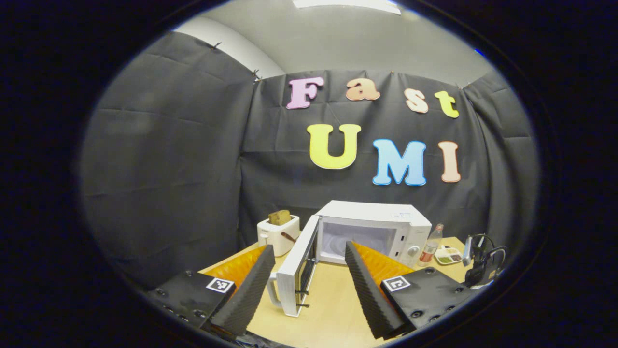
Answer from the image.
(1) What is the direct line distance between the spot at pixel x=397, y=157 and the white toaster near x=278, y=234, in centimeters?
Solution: 85.0
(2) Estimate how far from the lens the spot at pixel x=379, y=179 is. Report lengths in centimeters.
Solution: 89.5
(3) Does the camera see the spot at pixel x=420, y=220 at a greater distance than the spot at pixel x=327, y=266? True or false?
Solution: false
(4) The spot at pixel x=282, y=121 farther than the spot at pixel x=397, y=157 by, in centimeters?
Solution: 23.7
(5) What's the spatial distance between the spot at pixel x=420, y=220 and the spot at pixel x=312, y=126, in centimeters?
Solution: 91.9
